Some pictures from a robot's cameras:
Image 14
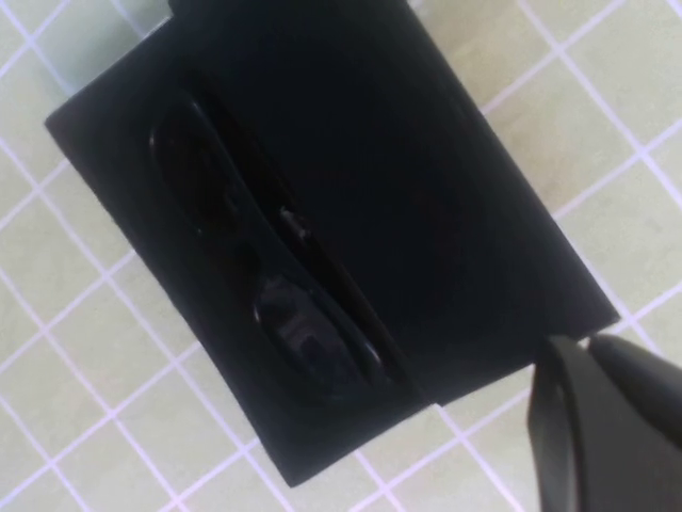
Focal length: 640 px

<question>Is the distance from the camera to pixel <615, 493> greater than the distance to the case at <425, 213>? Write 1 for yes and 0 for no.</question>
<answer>0</answer>
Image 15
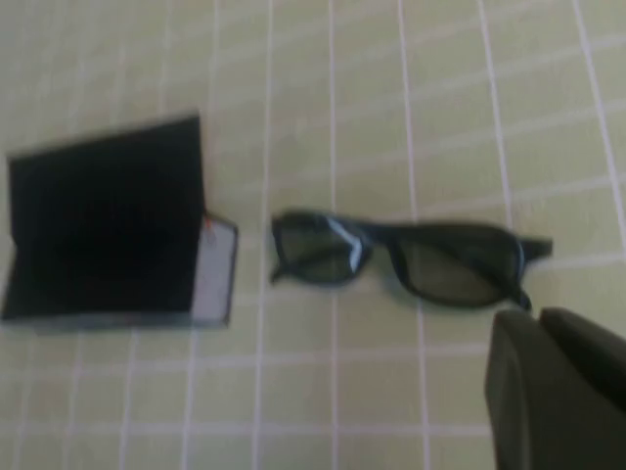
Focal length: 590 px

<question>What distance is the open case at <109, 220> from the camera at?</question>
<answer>Looks like 406 mm.</answer>
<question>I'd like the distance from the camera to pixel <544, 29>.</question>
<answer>It's about 377 mm away.</answer>
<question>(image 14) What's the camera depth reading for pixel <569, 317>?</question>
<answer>I'd say 204 mm.</answer>
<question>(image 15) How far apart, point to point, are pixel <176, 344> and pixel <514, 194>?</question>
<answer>They're about 257 mm apart.</answer>
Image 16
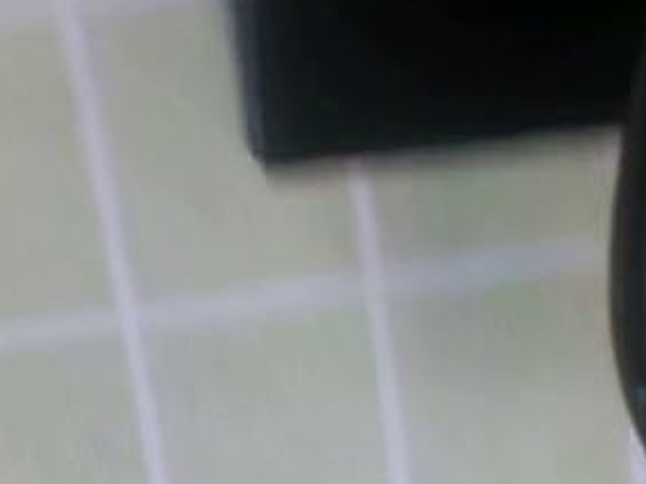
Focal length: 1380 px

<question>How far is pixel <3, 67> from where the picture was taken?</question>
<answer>Close to 212 mm.</answer>
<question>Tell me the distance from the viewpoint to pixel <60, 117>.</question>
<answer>Pixel <60, 117> sits about 214 mm away.</answer>
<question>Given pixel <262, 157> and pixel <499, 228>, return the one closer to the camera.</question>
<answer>It looks like pixel <262, 157> is nearer.</answer>
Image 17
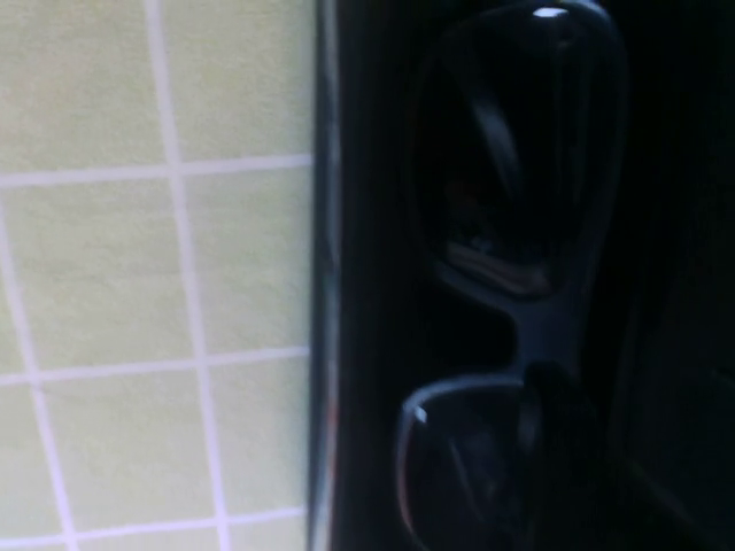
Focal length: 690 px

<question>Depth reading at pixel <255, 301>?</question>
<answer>Around 169 mm.</answer>
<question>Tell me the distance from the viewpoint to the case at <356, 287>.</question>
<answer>161 mm.</answer>
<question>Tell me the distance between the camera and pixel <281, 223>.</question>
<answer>I'd estimate 163 mm.</answer>
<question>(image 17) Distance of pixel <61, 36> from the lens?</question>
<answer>About 144 mm.</answer>
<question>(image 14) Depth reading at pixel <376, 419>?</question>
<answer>Maybe 240 mm.</answer>
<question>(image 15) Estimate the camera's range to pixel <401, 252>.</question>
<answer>374 mm.</answer>
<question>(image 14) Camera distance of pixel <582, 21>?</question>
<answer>It's about 241 mm away.</answer>
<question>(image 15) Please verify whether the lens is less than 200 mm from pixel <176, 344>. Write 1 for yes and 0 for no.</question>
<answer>0</answer>
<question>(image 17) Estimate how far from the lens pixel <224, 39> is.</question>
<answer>Pixel <224, 39> sits about 147 mm away.</answer>
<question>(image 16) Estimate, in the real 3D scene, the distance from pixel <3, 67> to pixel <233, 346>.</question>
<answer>The distance is about 59 mm.</answer>
